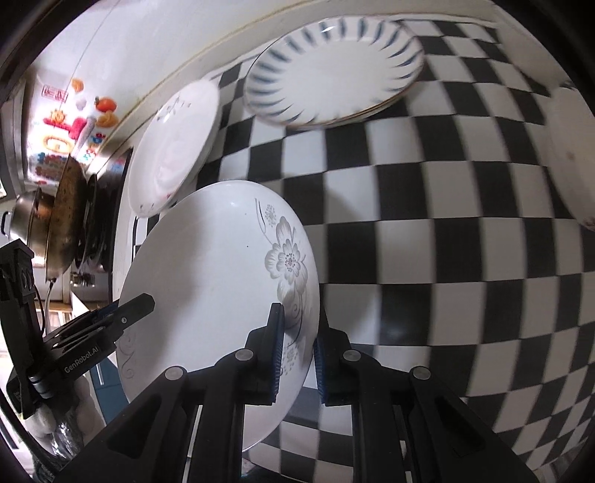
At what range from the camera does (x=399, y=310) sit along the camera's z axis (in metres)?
0.150

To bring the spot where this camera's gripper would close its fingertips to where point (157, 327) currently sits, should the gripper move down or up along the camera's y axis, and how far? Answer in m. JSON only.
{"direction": "down", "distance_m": 0.037}

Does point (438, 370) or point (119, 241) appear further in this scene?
point (119, 241)

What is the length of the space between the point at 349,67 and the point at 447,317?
25.7 cm

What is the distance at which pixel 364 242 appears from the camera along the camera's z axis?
0.165 metres

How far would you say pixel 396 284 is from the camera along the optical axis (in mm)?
153

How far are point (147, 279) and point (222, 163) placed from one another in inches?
6.01

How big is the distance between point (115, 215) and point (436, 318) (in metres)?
0.547

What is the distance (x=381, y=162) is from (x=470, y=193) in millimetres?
78

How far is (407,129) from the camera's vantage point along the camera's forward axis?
0.157 m

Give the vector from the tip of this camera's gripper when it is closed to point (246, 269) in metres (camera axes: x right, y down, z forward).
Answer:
(-0.037, -0.023, 0.042)

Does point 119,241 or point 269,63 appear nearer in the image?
point 269,63

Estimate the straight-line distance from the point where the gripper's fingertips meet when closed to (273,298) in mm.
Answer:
33

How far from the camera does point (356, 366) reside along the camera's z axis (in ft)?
0.234

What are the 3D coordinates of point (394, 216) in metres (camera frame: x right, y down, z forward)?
(0.075, -0.026, 0.158)

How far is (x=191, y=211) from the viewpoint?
0.593 ft

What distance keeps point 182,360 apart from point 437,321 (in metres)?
0.213

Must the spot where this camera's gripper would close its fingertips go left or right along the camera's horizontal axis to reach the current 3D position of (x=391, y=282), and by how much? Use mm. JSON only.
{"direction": "right", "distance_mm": 70}

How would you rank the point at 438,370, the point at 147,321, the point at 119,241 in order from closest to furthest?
1. the point at 438,370
2. the point at 147,321
3. the point at 119,241

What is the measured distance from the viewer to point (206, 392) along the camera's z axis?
0.057 metres

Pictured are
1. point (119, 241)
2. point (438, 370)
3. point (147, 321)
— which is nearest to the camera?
point (438, 370)

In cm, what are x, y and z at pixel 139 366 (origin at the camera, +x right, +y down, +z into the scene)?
(-14.7, 10.9, 15.8)

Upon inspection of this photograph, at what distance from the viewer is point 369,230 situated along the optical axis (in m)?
0.164

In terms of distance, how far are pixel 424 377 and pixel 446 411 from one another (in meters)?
0.016

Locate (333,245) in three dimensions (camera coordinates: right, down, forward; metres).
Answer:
(0.031, -0.005, 0.176)

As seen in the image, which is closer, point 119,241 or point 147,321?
point 147,321

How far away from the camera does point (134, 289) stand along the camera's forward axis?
18.7cm
